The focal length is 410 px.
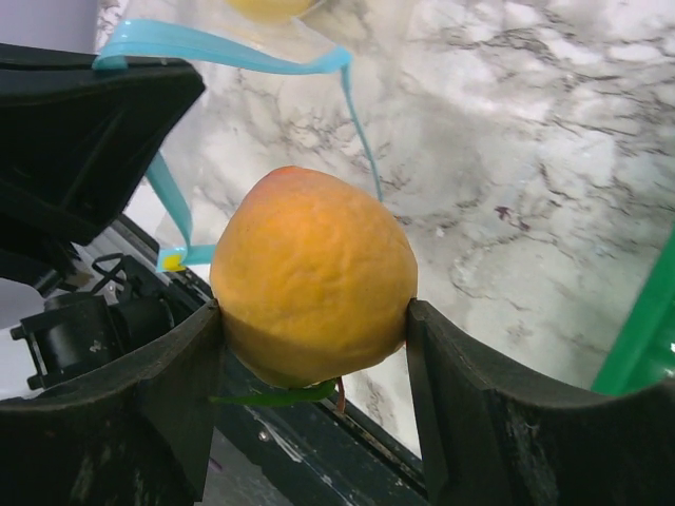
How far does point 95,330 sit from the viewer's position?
391mm

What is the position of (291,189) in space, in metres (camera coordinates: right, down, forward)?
(-0.016, -0.022, 0.138)

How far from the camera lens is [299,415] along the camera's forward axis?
1.342ft

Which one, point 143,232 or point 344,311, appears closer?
point 344,311

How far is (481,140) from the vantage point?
10.75 inches

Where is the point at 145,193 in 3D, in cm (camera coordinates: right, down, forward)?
(-23.4, -7.5, 49.0)

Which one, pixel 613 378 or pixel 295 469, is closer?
pixel 613 378

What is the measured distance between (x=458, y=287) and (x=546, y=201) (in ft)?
0.271

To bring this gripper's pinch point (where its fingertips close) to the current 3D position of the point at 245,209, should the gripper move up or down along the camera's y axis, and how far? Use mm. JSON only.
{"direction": "up", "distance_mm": 35}

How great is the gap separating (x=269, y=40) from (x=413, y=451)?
370 mm

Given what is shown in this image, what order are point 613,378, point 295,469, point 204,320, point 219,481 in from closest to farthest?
point 204,320 < point 613,378 < point 295,469 < point 219,481

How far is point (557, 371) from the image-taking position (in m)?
0.270

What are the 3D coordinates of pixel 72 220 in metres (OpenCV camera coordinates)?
(-0.105, -0.014, 0.161)

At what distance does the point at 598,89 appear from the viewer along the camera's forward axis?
23.4 centimetres

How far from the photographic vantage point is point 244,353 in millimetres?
133

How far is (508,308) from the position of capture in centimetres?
28.1

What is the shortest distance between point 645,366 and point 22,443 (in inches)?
9.39

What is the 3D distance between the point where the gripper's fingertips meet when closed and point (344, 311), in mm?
27

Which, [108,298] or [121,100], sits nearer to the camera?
[121,100]

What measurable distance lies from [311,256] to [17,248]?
0.382 feet

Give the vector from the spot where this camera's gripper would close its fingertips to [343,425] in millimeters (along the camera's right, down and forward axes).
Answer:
(8, 137, 233)

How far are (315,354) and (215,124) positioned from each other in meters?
0.343

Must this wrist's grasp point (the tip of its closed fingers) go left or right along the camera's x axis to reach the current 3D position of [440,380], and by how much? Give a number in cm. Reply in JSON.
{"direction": "right", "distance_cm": 3.0}

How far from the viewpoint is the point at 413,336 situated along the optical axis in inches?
5.20

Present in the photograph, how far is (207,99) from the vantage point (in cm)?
40.6

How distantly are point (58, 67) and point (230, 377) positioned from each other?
37.2 centimetres

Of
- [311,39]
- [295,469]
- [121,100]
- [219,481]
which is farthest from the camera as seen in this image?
[219,481]
